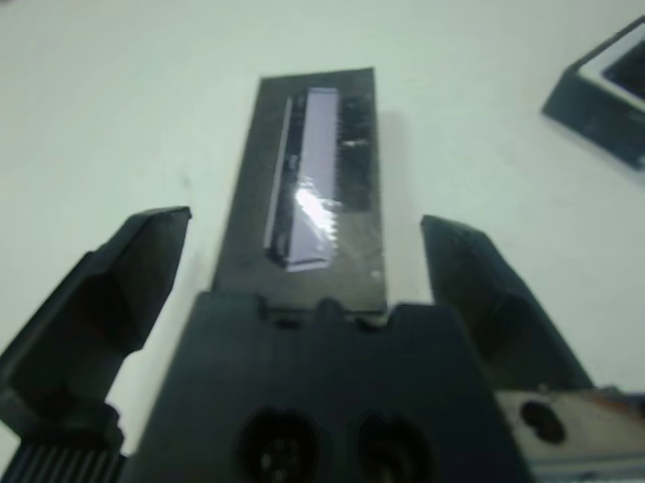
[request] I need to know which of point x=606, y=303 and point x=310, y=106 is farther from the camera.
[reply] point x=310, y=106
[request] I need to know which of the lid seen at x=316, y=191 and point x=629, y=48 is farther from the camera.
[reply] point x=629, y=48
[request] Give me the range from the camera to point x=606, y=47. (Unit: inches) Digits only.
[reply] 5.2
[request] Tell me the distance between the camera and point x=448, y=138. (Unit: inches) Digits only.
[reply] 5.5
